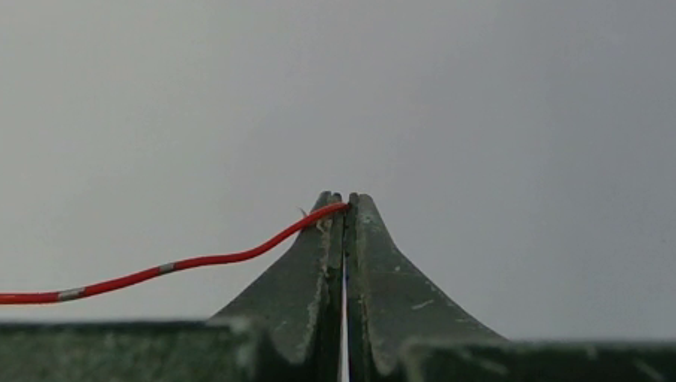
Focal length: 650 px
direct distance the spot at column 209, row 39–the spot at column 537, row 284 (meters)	0.30
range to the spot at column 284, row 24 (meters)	0.43
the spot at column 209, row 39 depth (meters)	0.43
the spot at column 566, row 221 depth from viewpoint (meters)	0.48
